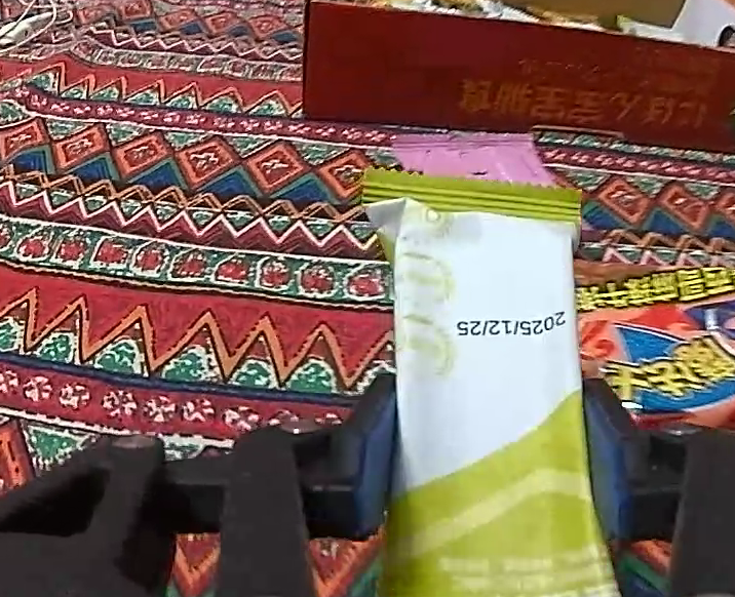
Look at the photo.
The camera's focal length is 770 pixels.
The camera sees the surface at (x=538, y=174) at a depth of 34.4 centimetres.
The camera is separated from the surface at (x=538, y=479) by 11.6 centimetres.
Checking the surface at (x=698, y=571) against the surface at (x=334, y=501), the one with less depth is the surface at (x=698, y=571).
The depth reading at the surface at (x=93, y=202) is 33.5 centimetres.
